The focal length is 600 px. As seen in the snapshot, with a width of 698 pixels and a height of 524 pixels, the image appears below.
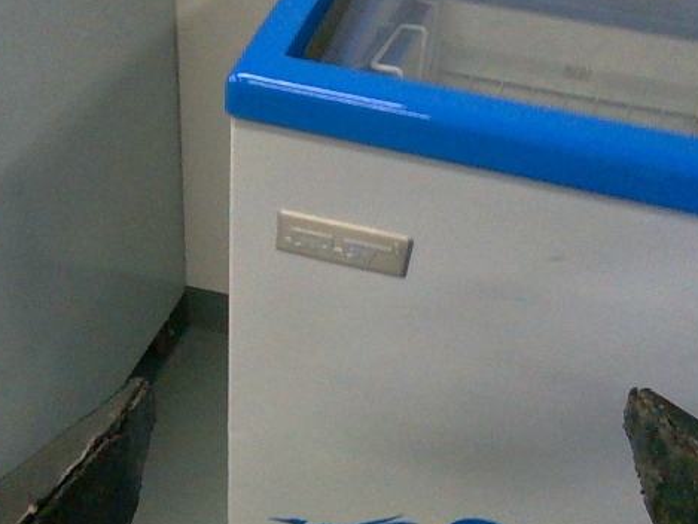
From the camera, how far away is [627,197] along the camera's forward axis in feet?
0.887

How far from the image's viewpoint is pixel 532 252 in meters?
0.298

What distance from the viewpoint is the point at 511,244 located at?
0.978 ft

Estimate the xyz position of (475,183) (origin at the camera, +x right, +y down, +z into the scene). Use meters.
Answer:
(0.060, -0.037, 0.284)

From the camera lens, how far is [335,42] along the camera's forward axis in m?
0.340

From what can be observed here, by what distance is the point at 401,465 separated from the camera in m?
0.405

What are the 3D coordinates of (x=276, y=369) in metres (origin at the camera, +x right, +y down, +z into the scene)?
(-0.047, 0.070, 0.383)

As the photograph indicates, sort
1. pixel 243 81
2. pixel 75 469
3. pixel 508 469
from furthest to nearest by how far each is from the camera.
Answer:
1. pixel 508 469
2. pixel 243 81
3. pixel 75 469

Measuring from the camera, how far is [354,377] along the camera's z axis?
14.61 inches

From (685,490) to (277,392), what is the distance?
32.9 cm

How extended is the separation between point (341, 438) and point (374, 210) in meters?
0.178

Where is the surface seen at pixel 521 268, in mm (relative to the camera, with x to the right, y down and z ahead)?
(88, 4, 304)

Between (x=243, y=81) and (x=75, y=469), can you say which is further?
(x=243, y=81)

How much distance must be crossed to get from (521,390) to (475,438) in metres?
0.051

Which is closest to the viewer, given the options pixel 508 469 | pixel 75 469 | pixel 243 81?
pixel 75 469

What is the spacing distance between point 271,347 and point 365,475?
0.407 ft

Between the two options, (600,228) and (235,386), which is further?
(235,386)

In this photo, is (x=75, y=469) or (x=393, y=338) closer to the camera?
(x=75, y=469)

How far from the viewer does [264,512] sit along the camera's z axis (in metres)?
0.470

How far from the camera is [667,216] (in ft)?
0.901

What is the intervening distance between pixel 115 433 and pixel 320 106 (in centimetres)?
21.9

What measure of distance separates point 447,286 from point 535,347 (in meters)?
0.062

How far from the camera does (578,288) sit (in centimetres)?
30.4
